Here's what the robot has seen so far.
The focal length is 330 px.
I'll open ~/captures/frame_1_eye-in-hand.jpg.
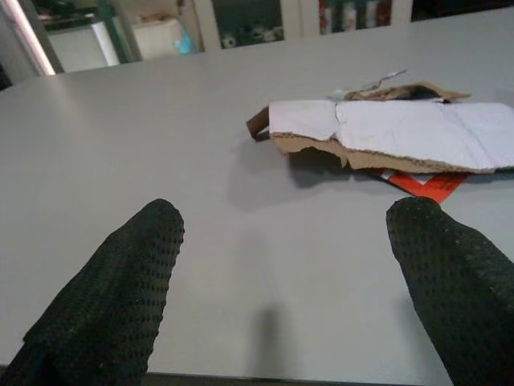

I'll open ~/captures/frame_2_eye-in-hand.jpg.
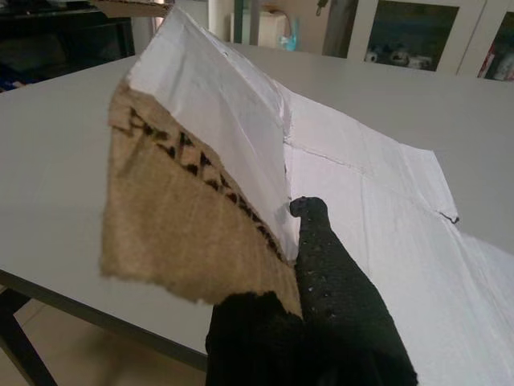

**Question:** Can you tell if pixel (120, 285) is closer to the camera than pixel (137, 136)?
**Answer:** no

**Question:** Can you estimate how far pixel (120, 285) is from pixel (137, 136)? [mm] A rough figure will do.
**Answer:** roughly 138mm

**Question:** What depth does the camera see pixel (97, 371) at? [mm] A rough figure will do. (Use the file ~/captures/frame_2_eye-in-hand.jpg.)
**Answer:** roughly 792mm

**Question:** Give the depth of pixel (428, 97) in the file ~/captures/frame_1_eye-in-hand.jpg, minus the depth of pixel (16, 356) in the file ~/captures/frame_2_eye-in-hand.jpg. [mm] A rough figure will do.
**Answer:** -165mm

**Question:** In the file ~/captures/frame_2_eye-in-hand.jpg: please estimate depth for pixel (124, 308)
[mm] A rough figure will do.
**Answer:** roughly 163mm

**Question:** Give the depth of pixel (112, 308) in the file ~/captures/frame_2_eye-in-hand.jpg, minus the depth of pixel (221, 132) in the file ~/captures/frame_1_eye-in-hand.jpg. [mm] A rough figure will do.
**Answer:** -200mm

